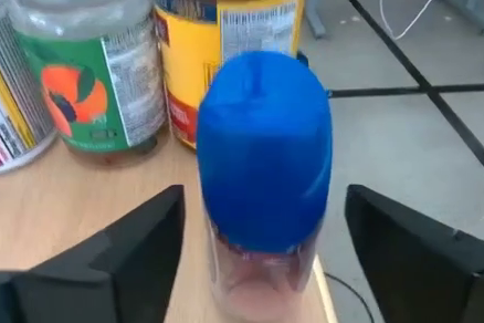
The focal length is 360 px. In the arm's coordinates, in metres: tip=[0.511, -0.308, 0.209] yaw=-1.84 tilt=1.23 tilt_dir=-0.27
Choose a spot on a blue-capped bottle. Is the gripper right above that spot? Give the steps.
Blue-capped bottle: at (262, 158)
Going straight down, the gripper lands at: (264, 197)
Error right in the picture ≈ -0.004 m
Error up in the picture ≈ -0.009 m, after correcting for the viewing angle (in raw pixels, the point is above the landing spot)
Picture right, in the arm's axes = (cos(yaw), sin(yaw)) = (cos(-1.84), sin(-1.84)) = (-0.266, -0.964)
Picture up, in the arm's axes = (-sin(yaw), cos(yaw)) = (0.964, -0.266)
Move = error right × picture right + error up × picture up = -0.004 × (-0.266, -0.964) + (-0.009) × (0.964, -0.266) = (-0.008, 0.006) m
Target = tip + move = (0.511, -0.308) + (-0.008, 0.006) = (0.503, -0.302) m
Length of the move = √((-0.008)² + 0.006²) = 0.010 m
Lined up (within 0.02 m)? 0.010 < 0.02, so yes
